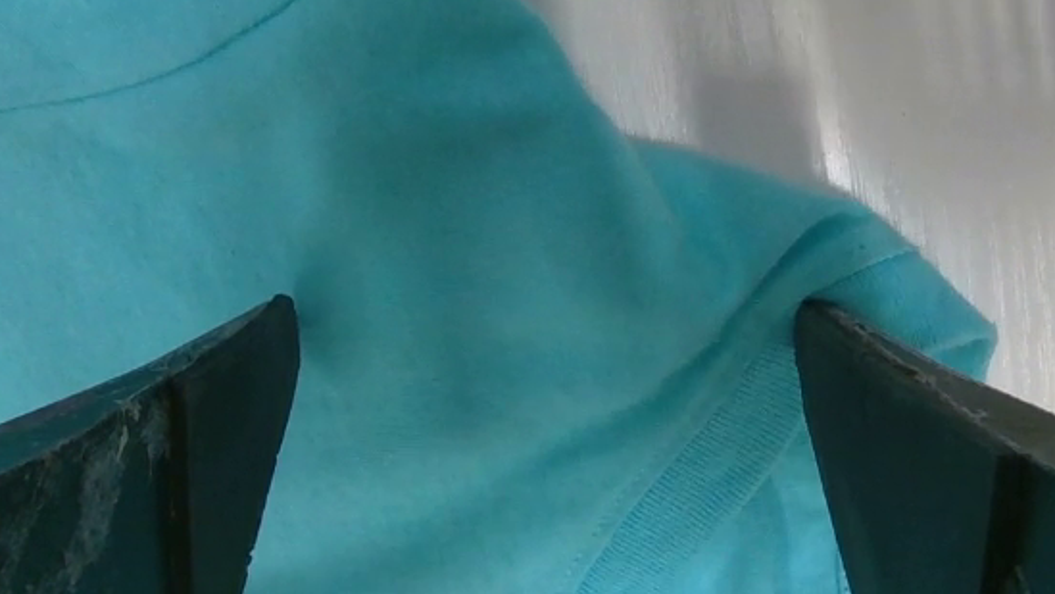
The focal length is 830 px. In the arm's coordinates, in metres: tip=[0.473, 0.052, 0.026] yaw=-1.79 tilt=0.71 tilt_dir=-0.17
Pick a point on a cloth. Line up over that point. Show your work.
Cloth: pixel (162, 83)
Where the gripper would land: (545, 318)
Gap right in the picture ≈ -0.068 m
Gap up in the picture ≈ 0.041 m
Picture right, in the arm's axes = (cos(yaw), sin(yaw)) = (cos(-1.79), sin(-1.79)) = (-0.217, -0.976)
Picture up, in the arm's axes = (-sin(yaw), cos(yaw)) = (0.976, -0.217)
Move = gap right * picture right + gap up * picture up = -0.068 * (-0.217, -0.976) + 0.041 * (0.976, -0.217) = (0.055, 0.057) m
New position = tip + move = (0.473, 0.052) + (0.055, 0.057) = (0.528, 0.109) m
Distance to move = sqrt(0.055^2 + 0.057^2) = 0.079 m
Lined up to begin with (within 0.02 m)? 0.079 >= 0.02, so no
